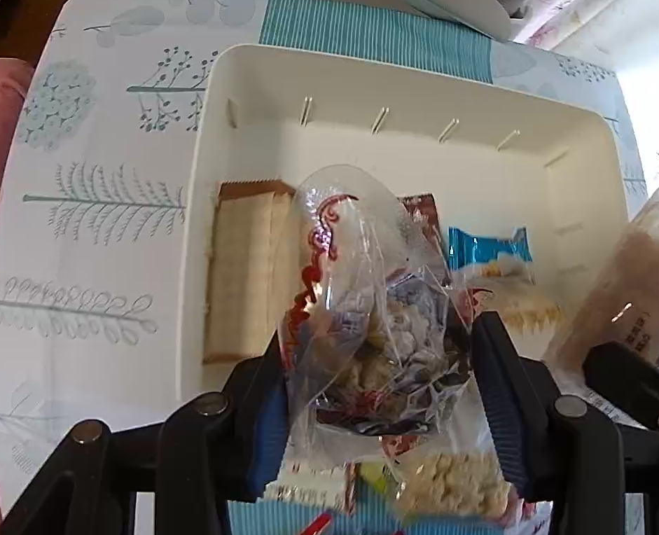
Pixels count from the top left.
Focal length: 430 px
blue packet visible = true
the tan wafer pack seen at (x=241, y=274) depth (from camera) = 28.2 cm
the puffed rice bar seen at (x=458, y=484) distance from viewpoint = 26.8 cm
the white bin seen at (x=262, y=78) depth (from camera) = 28.0 cm
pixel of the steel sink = not in the image
